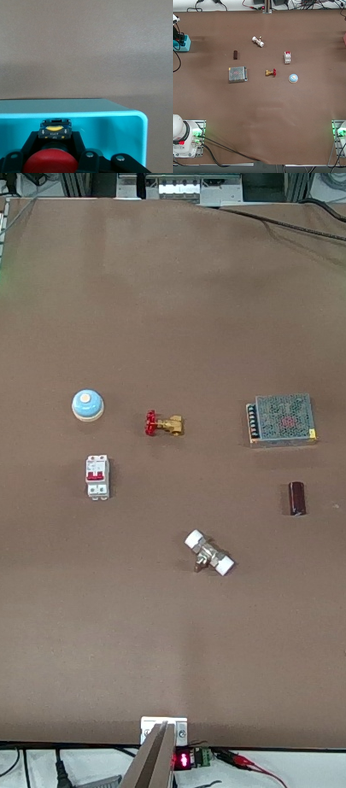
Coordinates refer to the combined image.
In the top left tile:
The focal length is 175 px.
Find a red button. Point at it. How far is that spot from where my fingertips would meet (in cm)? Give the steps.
Where the fingertips would meet: at (55, 141), depth ≈ 16.4 cm
Red button: at (47, 165), depth ≈ 9.8 cm
Forward = object depth − fingertip depth = 9.8 − 16.4 = -6.6 cm
Right of the fingertips ≈ -0.1 cm
Down from the fingertips ≈ -1.1 cm
Distance = √(forward² + right² + down²) = √((-6.6)² + (-0.1)² + (-1.1)²) = 6.7 cm
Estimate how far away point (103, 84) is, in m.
0.19
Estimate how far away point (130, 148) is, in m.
0.15
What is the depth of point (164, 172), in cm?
20.3
